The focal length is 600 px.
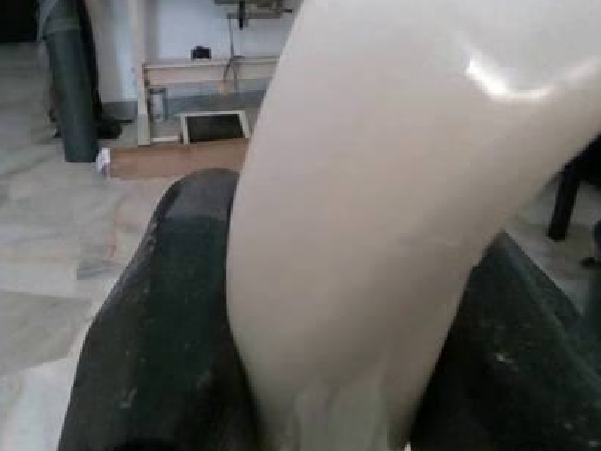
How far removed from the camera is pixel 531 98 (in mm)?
57

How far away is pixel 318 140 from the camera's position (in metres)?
0.069

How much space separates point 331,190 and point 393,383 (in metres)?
0.022

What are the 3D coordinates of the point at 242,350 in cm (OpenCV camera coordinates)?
(-0.6, 1.3, 6.4)

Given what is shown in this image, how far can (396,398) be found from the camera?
0.066m

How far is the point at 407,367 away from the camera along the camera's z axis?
64 millimetres

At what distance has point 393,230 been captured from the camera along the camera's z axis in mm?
68

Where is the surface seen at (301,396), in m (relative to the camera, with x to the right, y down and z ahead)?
(0.000, 0.018, 0.064)

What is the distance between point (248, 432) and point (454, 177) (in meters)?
0.035

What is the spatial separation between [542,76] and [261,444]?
49 millimetres

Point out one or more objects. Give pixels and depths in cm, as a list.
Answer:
- dustpan handle [426, 152]: 6.3 cm

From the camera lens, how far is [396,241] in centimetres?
6.8

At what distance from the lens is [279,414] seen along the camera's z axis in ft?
0.217

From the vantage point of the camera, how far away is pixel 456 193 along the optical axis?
0.064 metres

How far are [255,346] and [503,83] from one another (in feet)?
0.116
